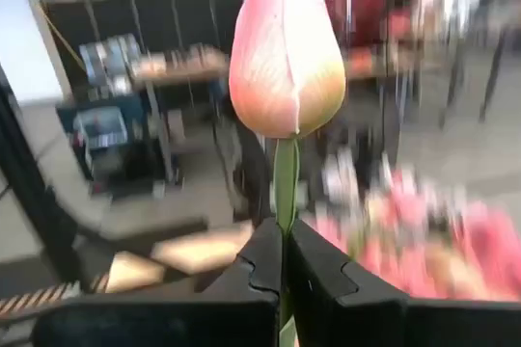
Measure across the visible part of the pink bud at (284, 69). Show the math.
Physical span ≈ 3.3 cm
Edges: (229, 69), (344, 69)
Span in the image = 344 - 229 = 115 px
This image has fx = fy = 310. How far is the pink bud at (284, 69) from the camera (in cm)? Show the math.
Distance = focal length · physical span / span in the image = 310 · 3.3 / 115 = 8.9 cm
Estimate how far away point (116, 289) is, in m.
0.625
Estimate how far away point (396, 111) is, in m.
3.573
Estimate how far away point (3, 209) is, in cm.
264.6
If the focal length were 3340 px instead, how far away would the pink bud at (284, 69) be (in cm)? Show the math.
Distance = focal length · physical span / span in the image = 3340 · 3.3 / 115 = 95.8 cm
